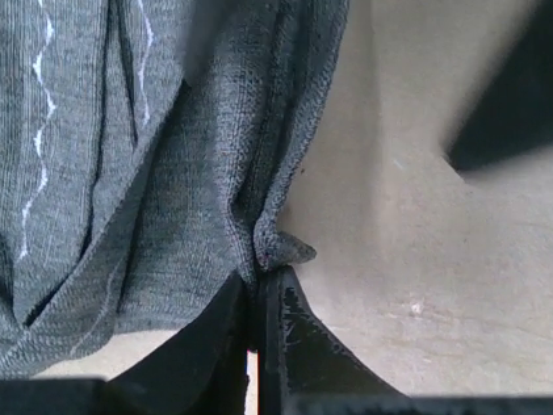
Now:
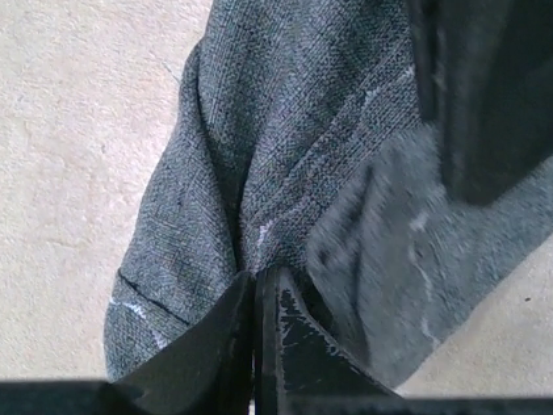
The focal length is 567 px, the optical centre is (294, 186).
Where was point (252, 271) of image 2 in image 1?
moved
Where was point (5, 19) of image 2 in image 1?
out of view
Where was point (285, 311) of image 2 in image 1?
on the gripper
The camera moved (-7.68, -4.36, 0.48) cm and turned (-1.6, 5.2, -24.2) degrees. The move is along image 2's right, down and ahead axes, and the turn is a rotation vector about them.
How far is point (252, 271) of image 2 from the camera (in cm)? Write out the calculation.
Same point in image 1: it moved, so can't triangulate
Estimated depth ≈ 15.2 cm
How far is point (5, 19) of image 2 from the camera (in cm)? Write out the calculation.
Same point in image 1: out of view, so can't triangulate
Estimated depth ≈ 17.4 cm
